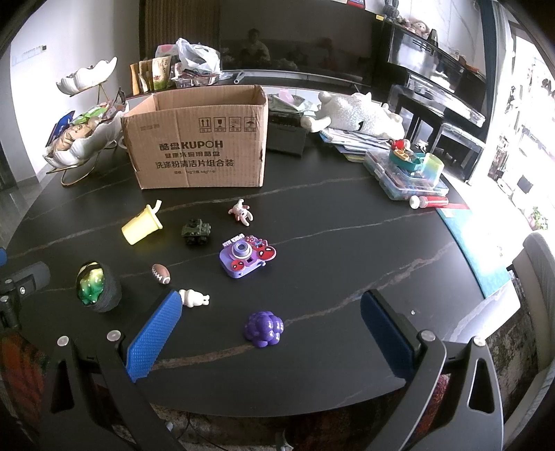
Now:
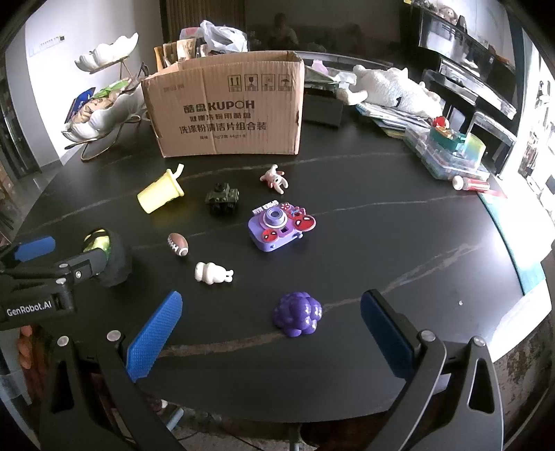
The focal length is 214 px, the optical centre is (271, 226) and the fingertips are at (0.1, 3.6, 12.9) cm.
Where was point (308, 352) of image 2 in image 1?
[276, 358]
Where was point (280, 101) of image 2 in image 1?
[245, 141]
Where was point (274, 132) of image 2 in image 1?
[240, 167]
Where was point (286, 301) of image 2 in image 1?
[253, 319]
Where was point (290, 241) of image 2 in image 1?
[255, 268]
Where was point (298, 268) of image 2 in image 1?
[263, 291]
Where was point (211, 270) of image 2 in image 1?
[191, 295]
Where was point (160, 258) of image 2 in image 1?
[145, 285]
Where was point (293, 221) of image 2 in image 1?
[257, 252]
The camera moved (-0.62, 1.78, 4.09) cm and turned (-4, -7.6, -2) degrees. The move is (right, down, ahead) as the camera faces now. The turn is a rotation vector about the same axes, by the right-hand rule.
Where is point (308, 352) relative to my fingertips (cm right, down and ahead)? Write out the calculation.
In image 1: (276, 358)
Lens distortion: too large to triangulate
Depth by eye: about 15.6 cm
Right of the camera: about 3.1 cm
Down from the camera: about 10.7 cm
Offset = (right, down, depth) - fingertips = (3.1, 10.7, 15.6) - (0.1, 3.6, 12.9) = (3.0, 7.1, 2.7) cm
Between the fingers? no
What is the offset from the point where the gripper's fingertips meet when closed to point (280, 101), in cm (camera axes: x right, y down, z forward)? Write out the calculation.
In image 1: (245, 141)
Lens distortion: too large to triangulate
Depth by eye: about 24.8 cm
Right of the camera: about 1.1 cm
Down from the camera: about -16.4 cm
Offset = (right, down, depth) - fingertips = (1.1, -16.4, 24.8) - (0.1, 3.6, 12.9) = (1.0, -20.0, 11.9) cm
Between the fingers? no
